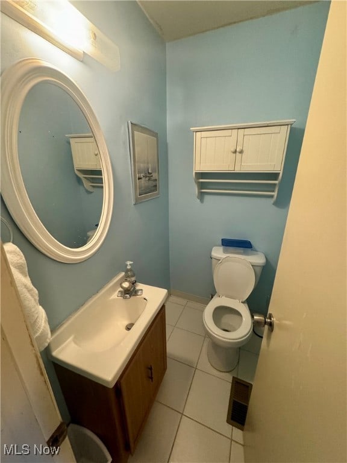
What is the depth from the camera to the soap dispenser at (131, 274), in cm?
116.0
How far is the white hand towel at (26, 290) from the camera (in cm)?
59.4
